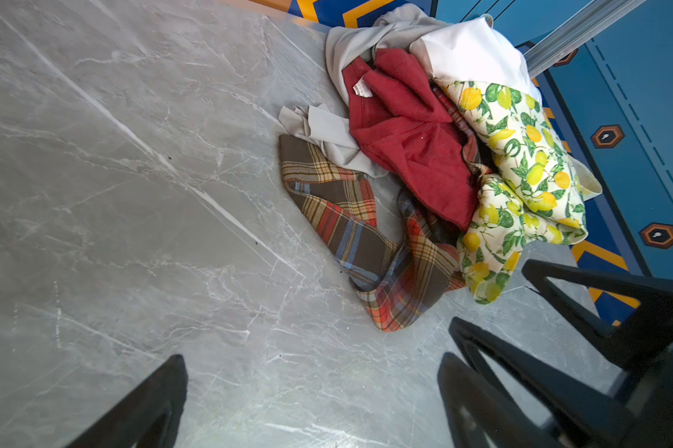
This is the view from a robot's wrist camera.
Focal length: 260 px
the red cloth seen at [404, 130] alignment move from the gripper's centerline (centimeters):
right: 11.0; up: 4.0
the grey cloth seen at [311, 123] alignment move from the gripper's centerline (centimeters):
left: 0.0; up: 5.2
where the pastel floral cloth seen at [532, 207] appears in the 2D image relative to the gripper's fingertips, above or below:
above
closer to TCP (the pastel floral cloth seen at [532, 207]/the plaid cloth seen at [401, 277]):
plaid cloth
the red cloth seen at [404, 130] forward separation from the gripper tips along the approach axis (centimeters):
25.9
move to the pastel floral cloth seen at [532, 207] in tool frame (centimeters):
right: 27.3; down: 4.1; forward: 23.0
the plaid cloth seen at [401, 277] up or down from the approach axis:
down
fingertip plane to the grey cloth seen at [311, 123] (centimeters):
22.6
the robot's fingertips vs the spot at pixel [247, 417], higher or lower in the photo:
higher
